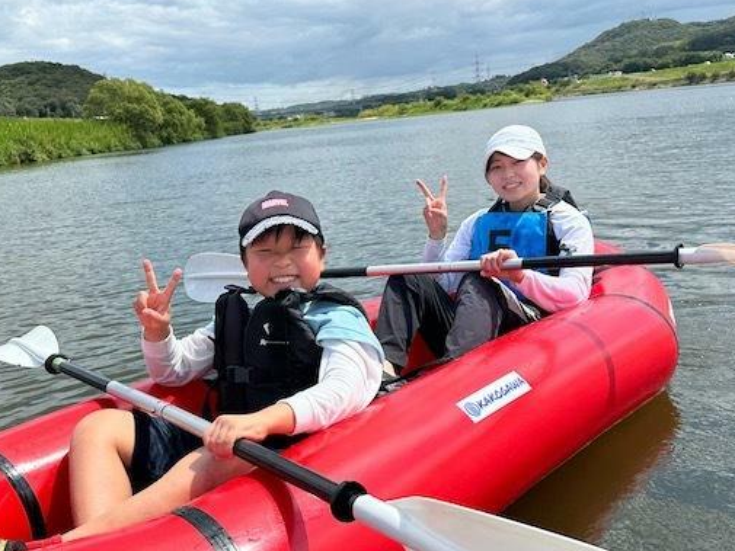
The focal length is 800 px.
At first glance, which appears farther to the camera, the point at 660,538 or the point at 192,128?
the point at 192,128

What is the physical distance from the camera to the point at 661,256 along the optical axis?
3832mm

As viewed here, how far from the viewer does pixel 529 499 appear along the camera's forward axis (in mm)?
3633

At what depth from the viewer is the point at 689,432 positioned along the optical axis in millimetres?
4155

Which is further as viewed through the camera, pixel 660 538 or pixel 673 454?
pixel 673 454

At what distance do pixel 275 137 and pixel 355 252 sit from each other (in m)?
51.8

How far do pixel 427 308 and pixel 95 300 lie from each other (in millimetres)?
5083

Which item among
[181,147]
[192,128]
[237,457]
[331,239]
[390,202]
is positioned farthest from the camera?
[192,128]

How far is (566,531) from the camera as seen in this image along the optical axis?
133 inches

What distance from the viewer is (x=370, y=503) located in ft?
6.84

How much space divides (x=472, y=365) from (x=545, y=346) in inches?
19.7

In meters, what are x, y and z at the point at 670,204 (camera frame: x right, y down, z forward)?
(3.80, -0.89, 10.28)

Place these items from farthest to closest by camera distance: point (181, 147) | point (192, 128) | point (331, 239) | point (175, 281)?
point (192, 128)
point (181, 147)
point (331, 239)
point (175, 281)

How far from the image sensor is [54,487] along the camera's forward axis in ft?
9.83

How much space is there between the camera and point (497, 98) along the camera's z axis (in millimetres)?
80950

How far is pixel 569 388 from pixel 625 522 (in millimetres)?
604

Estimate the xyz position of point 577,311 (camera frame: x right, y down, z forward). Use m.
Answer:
(1.06, 0.19, 4.08)

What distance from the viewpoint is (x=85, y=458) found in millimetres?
2789

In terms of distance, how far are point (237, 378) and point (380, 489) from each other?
76 cm

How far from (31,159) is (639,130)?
26926 mm

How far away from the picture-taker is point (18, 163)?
36.2 meters

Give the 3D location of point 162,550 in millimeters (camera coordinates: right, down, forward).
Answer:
(-551, 738, 2088)
